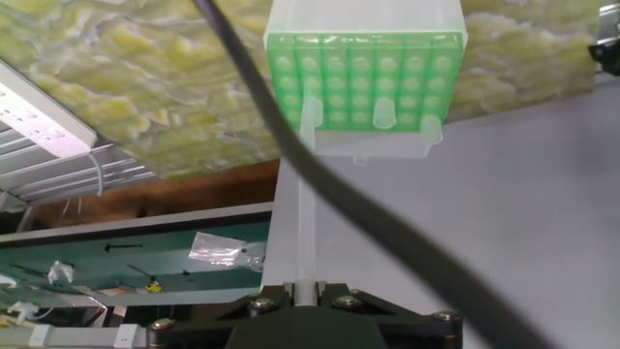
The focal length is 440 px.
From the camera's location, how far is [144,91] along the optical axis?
1.718ft

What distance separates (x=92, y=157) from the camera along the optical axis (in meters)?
0.658

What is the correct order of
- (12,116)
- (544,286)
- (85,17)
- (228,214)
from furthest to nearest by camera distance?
(228,214), (12,116), (544,286), (85,17)

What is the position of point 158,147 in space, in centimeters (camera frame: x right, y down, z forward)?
(-21.9, -3.2, 62.3)

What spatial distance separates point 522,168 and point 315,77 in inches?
15.84

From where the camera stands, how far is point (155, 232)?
3.769 feet

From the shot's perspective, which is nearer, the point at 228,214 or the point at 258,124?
the point at 258,124

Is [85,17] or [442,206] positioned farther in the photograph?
[442,206]

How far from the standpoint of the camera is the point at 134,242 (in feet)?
3.980

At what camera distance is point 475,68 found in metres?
0.449

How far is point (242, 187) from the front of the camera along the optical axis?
7.593 ft

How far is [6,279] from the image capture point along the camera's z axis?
1.611 meters

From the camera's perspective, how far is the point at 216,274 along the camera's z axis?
137.2 cm

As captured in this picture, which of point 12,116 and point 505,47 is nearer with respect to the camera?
point 505,47

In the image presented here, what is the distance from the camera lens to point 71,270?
1.439 meters

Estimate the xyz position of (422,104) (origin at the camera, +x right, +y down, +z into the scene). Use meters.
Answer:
(0.076, -0.046, 0.302)

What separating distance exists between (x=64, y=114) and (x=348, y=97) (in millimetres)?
426

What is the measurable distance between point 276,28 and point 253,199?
83.60 inches

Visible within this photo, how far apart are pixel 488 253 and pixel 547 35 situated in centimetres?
26.5

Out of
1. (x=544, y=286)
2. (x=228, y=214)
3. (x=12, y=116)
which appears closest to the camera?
(x=544, y=286)

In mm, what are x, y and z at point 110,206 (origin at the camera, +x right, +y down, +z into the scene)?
(-1166, 205, 2538)

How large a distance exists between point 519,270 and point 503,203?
90mm

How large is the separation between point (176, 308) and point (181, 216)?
849mm
